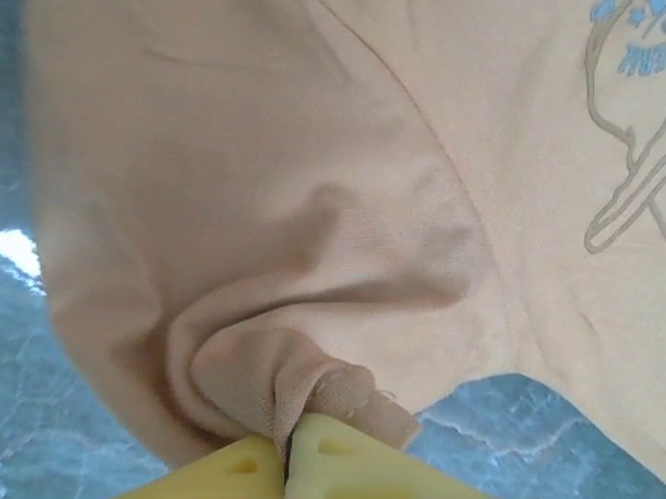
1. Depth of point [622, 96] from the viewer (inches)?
Its depth is about 6.6 inches.
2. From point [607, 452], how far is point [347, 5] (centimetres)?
The distance is about 19.9 centimetres.
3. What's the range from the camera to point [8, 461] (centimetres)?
The camera is 14.4 centimetres from point [8, 461].
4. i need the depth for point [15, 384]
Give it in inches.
5.3 inches or so.
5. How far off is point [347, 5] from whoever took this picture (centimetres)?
The camera is 12.6 centimetres from point [347, 5].
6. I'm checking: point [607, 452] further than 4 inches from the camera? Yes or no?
Yes
